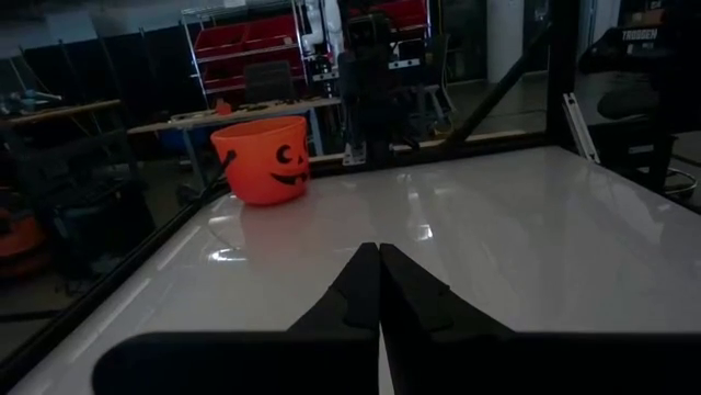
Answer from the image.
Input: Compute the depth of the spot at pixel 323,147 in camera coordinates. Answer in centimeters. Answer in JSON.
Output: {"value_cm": 320.4}
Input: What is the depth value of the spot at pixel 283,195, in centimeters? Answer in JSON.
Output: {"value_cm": 63.4}
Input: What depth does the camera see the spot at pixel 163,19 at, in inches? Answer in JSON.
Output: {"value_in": 146.3}
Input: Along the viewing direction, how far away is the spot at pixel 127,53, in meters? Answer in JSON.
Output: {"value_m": 3.645}
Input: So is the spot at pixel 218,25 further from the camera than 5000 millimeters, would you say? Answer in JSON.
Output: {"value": false}
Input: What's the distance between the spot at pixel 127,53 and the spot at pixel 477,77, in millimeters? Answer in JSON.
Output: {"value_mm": 4091}
